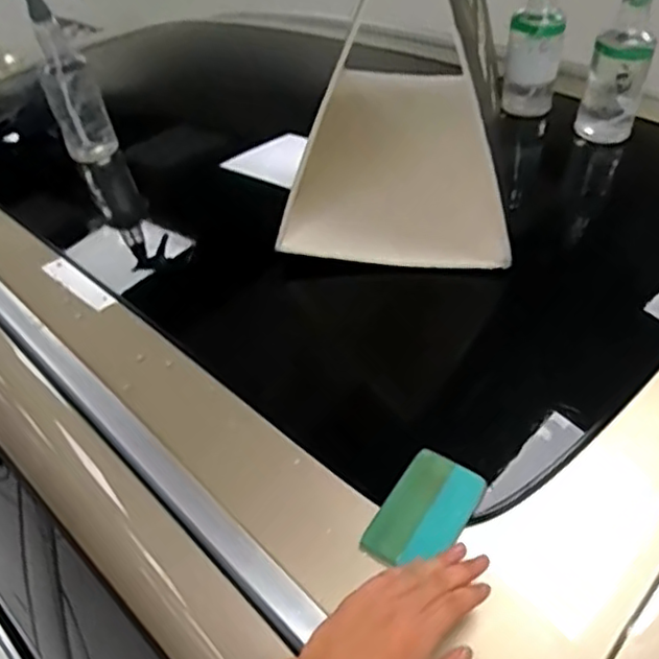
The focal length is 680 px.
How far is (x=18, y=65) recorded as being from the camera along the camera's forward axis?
6.326 ft

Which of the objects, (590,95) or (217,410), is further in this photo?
(590,95)

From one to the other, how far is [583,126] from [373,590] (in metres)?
0.885

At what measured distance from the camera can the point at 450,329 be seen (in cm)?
104.1

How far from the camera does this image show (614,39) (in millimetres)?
1052

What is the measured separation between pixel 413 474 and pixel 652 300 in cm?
75.6

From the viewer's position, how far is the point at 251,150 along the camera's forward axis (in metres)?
2.197

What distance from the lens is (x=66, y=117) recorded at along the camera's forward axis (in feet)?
3.964

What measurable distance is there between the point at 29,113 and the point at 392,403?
102.4 centimetres

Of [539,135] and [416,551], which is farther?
[539,135]

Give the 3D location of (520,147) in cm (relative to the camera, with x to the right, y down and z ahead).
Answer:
(34.9, -33.2, 125.0)

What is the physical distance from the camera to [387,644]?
509 mm

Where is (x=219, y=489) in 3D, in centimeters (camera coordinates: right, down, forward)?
(-13.1, 19.1, 81.6)

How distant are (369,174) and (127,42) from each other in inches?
29.39

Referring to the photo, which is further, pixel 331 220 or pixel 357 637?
pixel 331 220

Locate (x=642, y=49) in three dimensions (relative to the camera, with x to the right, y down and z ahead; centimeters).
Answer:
(48.0, -42.9, 104.8)

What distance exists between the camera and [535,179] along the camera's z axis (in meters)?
1.245

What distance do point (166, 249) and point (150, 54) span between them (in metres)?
0.481

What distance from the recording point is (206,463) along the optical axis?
2.682ft

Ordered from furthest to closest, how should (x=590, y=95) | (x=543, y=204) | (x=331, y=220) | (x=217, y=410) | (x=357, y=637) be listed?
1. (x=543, y=204)
2. (x=590, y=95)
3. (x=331, y=220)
4. (x=217, y=410)
5. (x=357, y=637)

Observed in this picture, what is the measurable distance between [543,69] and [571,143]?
145 millimetres

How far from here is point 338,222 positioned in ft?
3.209

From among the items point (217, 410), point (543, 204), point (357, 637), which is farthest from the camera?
point (543, 204)
